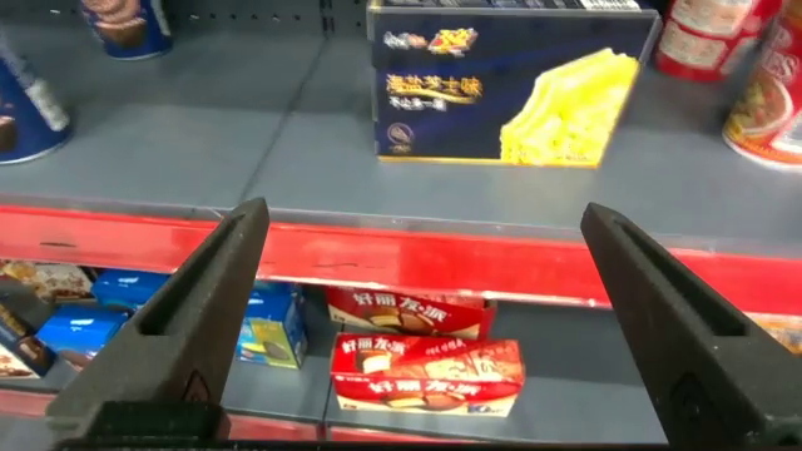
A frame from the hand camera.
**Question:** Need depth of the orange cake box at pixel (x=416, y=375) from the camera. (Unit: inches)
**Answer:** Approximately 19.1 inches.

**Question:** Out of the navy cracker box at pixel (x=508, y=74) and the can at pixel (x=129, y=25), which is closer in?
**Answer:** I'd say the navy cracker box.

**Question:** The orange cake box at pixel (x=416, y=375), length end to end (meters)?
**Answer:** 0.227 meters.

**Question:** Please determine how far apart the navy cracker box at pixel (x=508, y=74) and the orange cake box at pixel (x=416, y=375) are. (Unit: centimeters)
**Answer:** Estimated: 36.3 centimeters.

